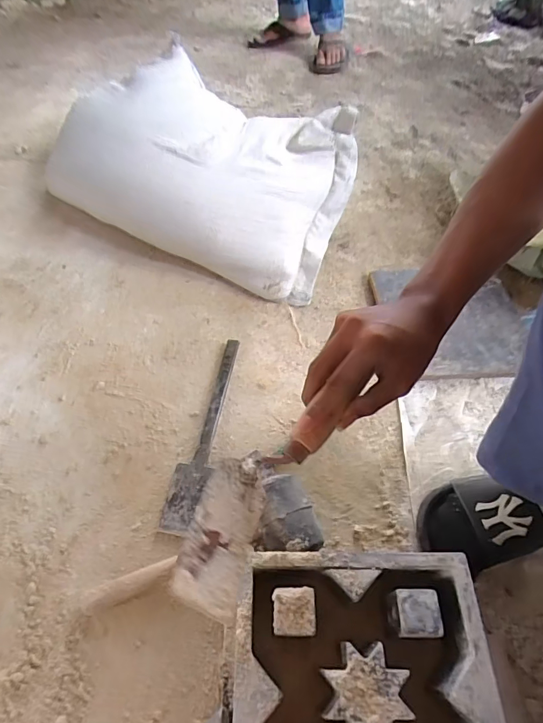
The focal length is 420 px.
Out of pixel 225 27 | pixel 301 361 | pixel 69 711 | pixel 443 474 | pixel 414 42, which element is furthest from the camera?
pixel 414 42

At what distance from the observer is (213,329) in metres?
0.764

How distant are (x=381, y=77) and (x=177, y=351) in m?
1.361

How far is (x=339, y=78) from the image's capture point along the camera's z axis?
1470mm

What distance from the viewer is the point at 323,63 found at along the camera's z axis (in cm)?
142.0

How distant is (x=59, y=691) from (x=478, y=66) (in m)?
2.124

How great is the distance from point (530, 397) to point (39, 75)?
1.584 meters

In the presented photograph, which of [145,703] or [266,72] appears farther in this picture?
[266,72]

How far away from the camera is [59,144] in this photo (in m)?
0.857

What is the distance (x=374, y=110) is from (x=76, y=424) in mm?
1235

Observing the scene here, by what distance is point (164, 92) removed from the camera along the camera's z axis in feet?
2.823

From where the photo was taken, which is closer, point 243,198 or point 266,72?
point 243,198

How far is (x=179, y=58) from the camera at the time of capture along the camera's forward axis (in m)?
0.872

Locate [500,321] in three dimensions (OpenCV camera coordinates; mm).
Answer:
(426, -75, 788)

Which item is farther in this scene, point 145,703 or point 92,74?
point 92,74

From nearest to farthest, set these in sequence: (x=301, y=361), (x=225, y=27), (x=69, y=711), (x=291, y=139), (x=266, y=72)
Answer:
(x=69, y=711) < (x=301, y=361) < (x=291, y=139) < (x=266, y=72) < (x=225, y=27)

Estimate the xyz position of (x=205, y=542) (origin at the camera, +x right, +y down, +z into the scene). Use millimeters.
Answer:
(-50, 137, 319)

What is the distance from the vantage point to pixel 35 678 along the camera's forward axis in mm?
473

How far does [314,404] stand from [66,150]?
0.812m

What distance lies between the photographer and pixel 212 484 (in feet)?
1.109

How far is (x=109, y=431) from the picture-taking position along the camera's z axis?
25.52 inches

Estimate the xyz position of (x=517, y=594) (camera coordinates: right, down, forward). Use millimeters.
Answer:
(307, 291, 527)

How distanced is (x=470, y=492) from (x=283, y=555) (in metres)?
0.293
